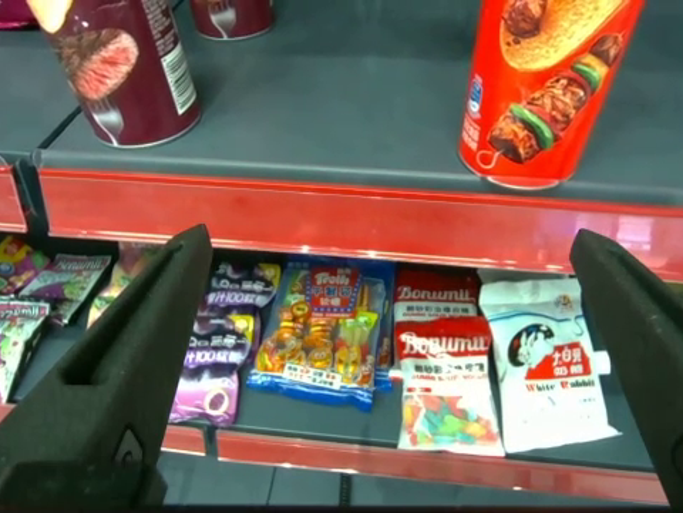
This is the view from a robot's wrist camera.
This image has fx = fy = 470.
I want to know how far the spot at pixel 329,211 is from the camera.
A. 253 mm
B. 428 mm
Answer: A.
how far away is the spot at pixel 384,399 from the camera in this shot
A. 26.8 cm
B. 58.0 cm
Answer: B.
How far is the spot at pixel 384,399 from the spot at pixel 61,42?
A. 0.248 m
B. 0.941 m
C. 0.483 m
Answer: C.
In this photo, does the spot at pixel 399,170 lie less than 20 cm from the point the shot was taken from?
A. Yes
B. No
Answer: B.
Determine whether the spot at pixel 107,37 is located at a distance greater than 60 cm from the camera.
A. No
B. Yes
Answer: A.
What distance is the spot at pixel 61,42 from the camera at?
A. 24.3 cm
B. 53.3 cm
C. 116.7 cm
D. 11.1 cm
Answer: A.
